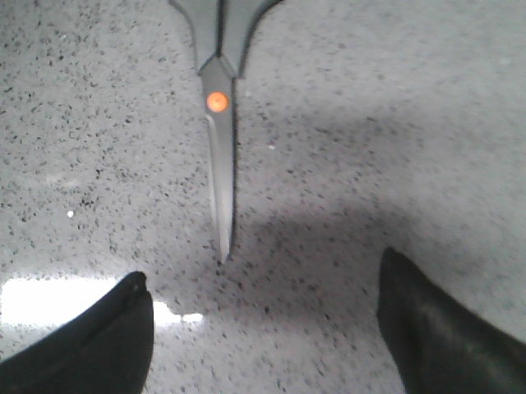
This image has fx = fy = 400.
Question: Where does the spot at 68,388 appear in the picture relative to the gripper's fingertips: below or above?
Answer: Below

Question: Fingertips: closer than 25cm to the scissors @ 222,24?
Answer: Yes

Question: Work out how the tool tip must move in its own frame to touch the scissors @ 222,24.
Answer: Left: 2.4cm; up: 7.6cm; forward: 13.1cm

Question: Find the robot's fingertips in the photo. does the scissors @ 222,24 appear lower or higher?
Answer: Higher

